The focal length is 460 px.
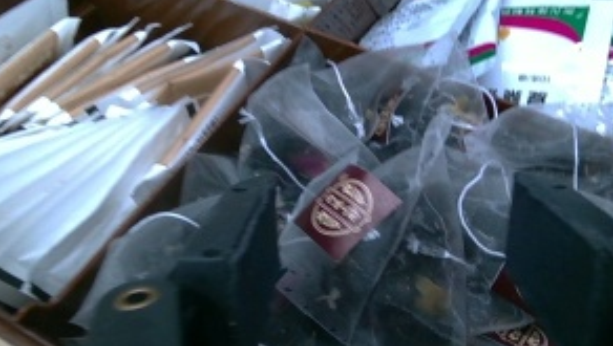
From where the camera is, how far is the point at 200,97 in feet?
0.51

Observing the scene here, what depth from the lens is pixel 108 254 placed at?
0.398ft

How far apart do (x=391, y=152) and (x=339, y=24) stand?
0.264 ft

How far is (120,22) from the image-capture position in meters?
0.21

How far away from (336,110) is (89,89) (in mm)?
91

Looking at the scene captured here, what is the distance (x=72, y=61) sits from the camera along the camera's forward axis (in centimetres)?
18.7

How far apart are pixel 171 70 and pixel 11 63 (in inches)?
2.61

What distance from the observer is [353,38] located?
21.2 centimetres

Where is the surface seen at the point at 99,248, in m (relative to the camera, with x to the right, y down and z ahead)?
(-0.053, 0.020, 0.124)

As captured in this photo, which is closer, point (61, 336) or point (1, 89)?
point (61, 336)

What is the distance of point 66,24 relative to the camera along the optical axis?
0.19 meters

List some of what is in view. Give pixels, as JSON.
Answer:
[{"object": "mesh tea bag", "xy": [372, 238]}]

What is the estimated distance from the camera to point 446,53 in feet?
0.51

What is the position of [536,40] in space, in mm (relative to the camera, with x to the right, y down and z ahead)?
(92, -53, 173)

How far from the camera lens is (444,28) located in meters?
0.18

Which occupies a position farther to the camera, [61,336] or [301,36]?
[301,36]

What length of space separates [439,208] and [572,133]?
0.172ft
